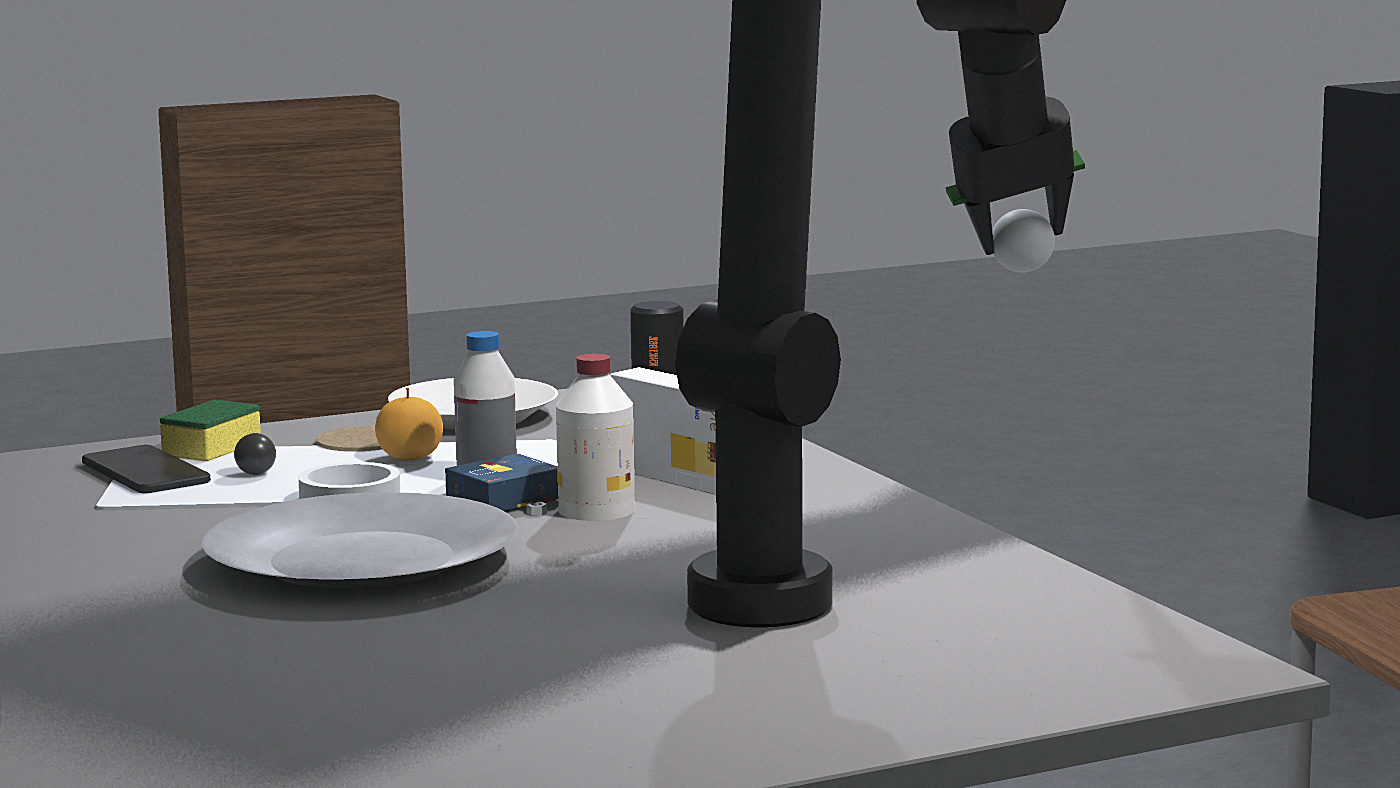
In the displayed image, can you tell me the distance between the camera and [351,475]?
2.368m

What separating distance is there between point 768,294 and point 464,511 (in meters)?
0.434

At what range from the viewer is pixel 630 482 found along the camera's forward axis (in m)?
2.278

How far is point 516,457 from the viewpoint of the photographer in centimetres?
236.2

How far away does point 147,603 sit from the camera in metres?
2.045

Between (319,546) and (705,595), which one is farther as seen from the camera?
(319,546)

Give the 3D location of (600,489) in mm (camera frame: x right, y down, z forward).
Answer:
(-88, 85, 2260)

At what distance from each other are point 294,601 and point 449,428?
22.78 inches

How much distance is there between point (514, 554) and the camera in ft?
7.107

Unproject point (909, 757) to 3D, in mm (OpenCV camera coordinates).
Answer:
(139, 242, 1692)

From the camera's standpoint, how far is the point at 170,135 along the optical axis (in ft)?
16.768

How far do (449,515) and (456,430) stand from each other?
0.546ft

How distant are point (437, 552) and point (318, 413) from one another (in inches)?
125.49

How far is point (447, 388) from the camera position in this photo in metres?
2.715

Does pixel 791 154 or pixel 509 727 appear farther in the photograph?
pixel 791 154

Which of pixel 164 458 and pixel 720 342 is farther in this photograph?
pixel 164 458

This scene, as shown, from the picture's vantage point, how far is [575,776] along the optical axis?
1666 mm
